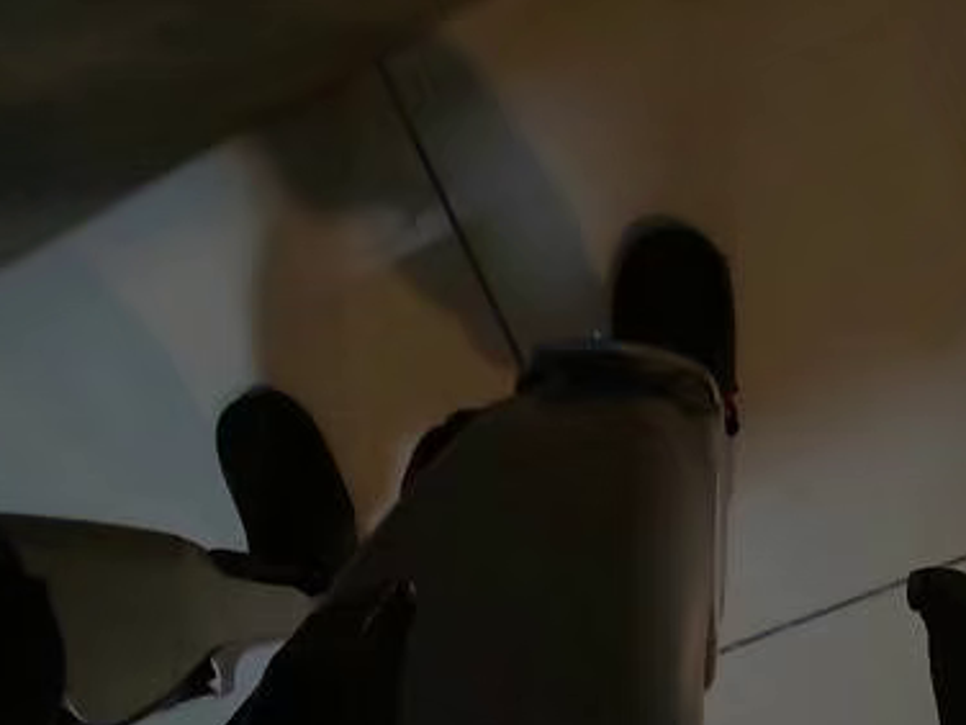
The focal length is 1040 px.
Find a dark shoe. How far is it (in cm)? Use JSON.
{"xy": [286, 487], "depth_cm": 60.9}
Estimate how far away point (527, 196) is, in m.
0.569
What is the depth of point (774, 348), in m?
0.575
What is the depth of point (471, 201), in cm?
57.4
